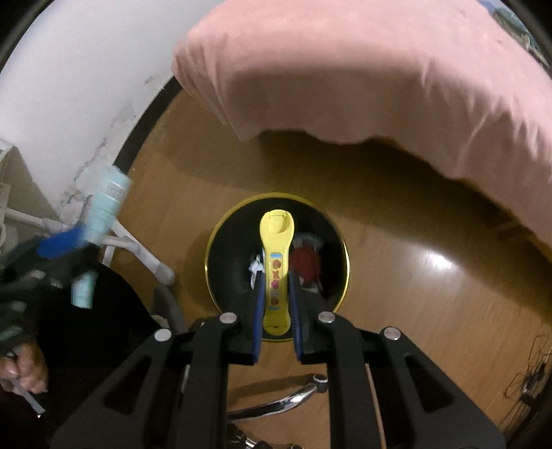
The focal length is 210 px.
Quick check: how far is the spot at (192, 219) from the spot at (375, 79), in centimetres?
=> I'd say 64 cm.
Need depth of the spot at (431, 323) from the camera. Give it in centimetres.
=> It's roughly 44 cm from the lens.
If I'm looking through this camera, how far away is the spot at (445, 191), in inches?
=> About 20 in from the camera.
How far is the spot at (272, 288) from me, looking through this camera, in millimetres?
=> 114 mm, roughly.
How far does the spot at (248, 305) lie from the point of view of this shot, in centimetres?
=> Roughly 9 cm.
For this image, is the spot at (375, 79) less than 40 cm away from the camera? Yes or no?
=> yes
